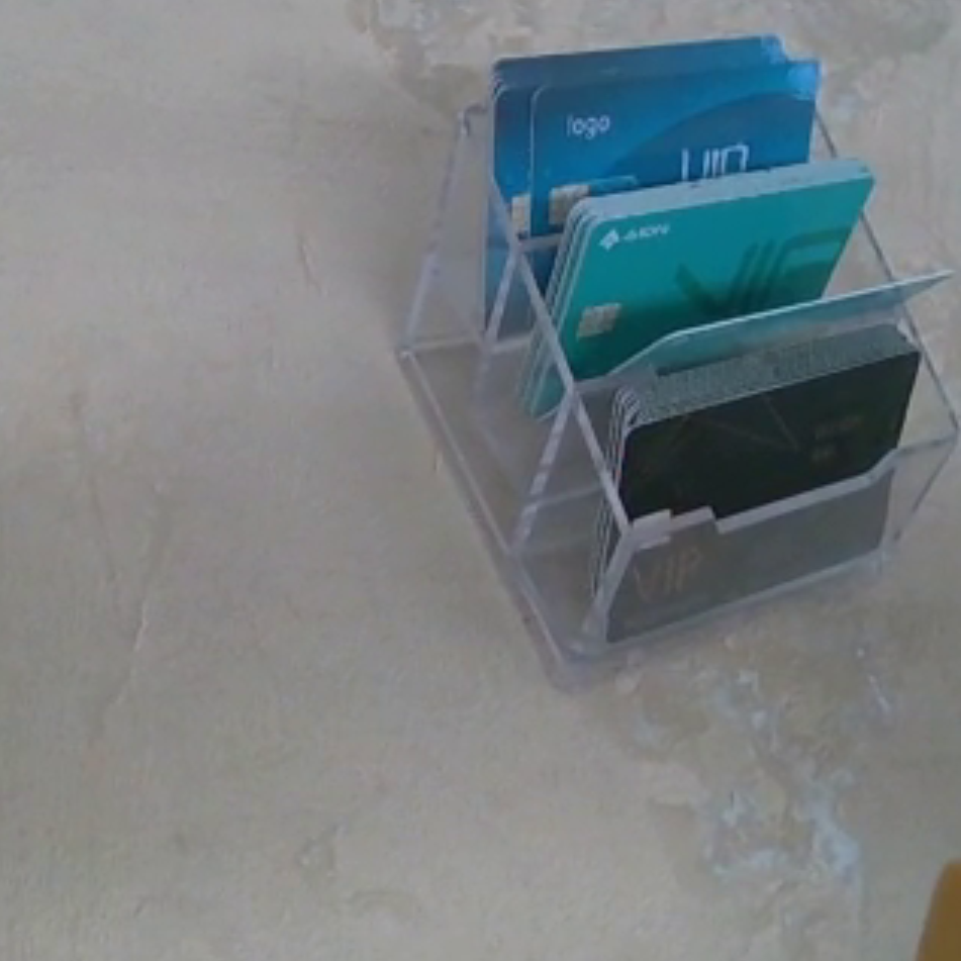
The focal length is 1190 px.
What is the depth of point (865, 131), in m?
0.40
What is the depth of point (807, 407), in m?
0.27
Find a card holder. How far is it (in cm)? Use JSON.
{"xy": [604, 583], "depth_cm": 25.5}
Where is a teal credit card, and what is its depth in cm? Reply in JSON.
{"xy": [665, 259], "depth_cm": 26.4}
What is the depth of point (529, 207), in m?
0.26
